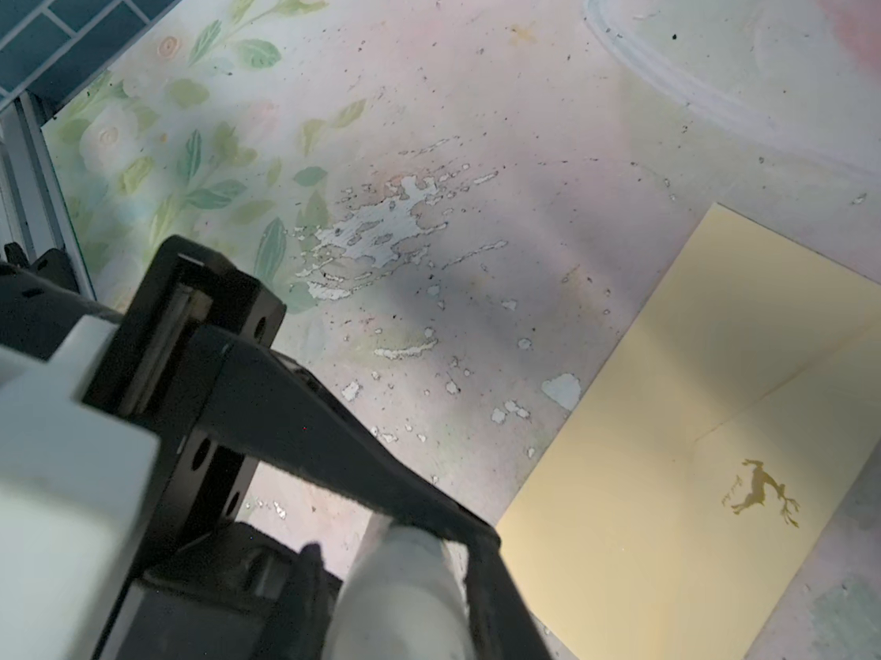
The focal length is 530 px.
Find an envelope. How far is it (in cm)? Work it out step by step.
Position in the image: (675, 504)
Edge pixels: (579, 657), (827, 260)
Span in pixels = √((827 − 579)² + (657 − 260)²) = 468 px
Real span ≈ 22.2 cm
Distance from the camera = focal length × real span ÷ span in pixels = 530 × 22.2 ÷ 468 = 25.1 cm
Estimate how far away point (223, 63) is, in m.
0.47
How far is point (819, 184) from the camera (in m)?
0.28
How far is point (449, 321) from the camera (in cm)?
32.8
